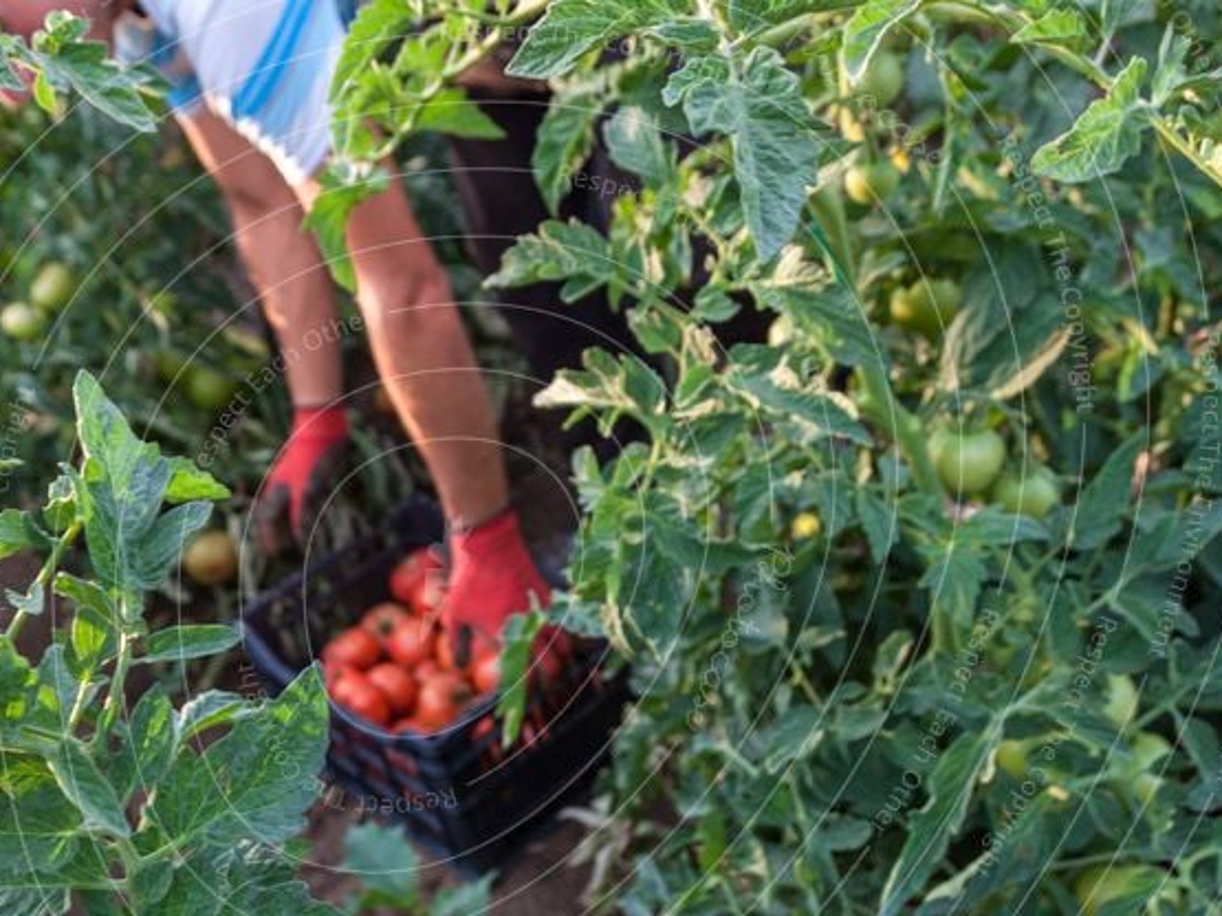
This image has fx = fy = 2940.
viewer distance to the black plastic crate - 3.1 m
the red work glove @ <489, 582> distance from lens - 3.3 m
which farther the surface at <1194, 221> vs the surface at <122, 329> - the surface at <122, 329>
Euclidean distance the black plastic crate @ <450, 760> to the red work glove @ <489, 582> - 0.3 m
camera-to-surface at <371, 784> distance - 3.3 m
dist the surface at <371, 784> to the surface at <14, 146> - 1.2 m
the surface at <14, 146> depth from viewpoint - 4.0 m
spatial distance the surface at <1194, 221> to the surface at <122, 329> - 1.6 m
